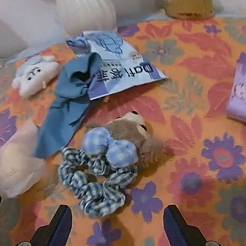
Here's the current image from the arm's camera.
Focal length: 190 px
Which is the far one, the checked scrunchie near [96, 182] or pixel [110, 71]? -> pixel [110, 71]
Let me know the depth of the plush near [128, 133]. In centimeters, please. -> 14.0
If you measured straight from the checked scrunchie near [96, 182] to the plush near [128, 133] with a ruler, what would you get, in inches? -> 2.1
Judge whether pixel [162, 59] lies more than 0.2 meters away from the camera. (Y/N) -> Y.
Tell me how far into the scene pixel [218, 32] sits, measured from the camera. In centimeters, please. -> 24.7
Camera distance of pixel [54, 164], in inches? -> 7.6
